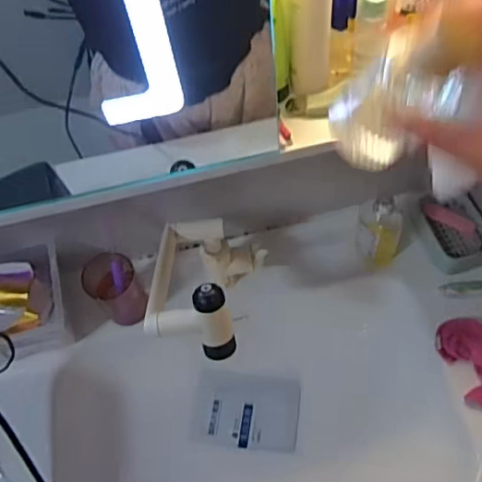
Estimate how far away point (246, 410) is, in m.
0.826
